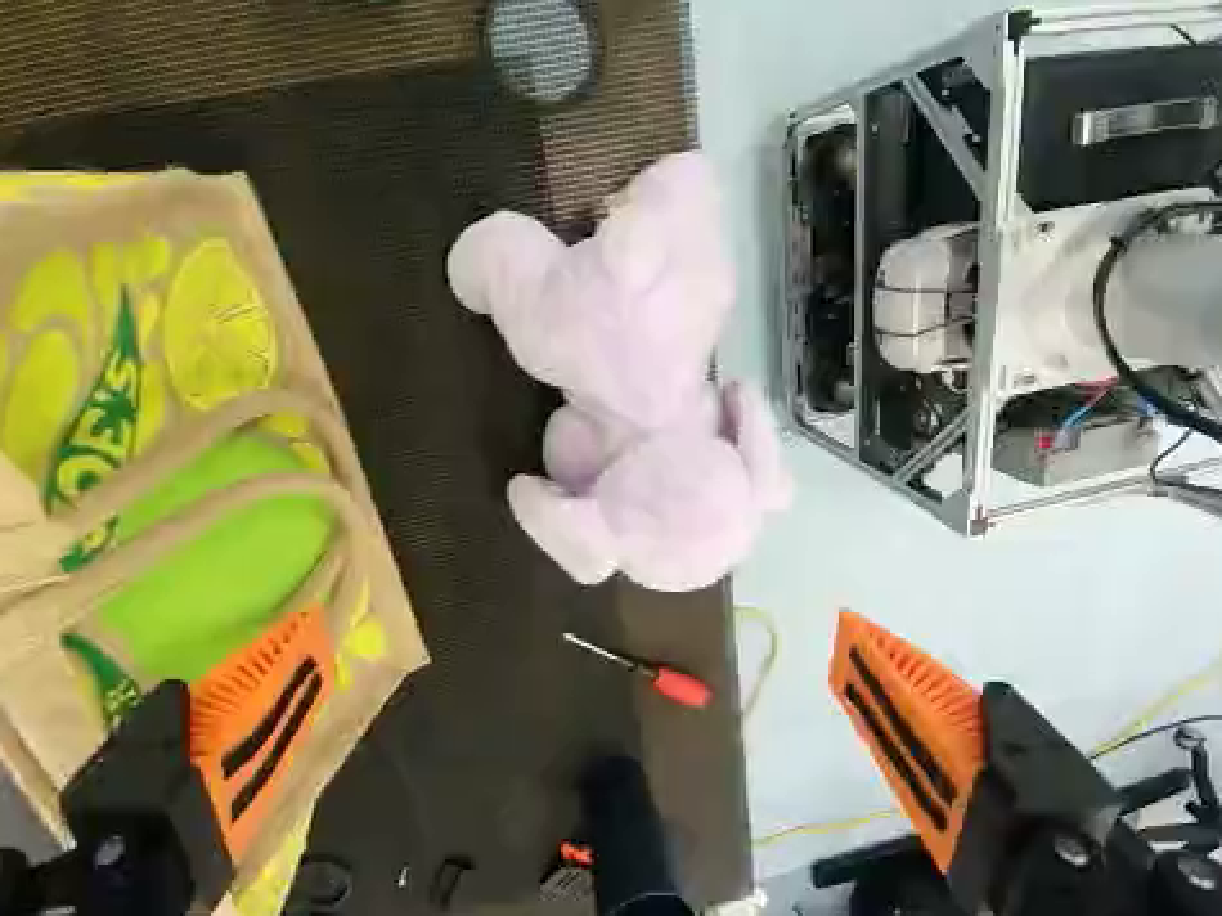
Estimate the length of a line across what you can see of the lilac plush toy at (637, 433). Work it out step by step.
Actual span: about 23.0 cm
Edge pixels: (585, 241), (681, 591)
Span in pixels = sqrt((681 - 585)^2 + (591 - 241)^2) = 363 px
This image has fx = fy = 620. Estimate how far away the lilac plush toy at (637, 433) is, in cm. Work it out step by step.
Distance = focal length * actual span / span in pixels = 620 * 23.0 / 363 = 39.3 cm
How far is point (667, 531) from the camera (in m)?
0.39
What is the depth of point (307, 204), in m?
0.45
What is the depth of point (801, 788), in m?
1.72
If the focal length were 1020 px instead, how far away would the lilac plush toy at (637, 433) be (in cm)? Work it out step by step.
Distance = focal length * actual span / span in pixels = 1020 * 23.0 / 363 = 64.6 cm
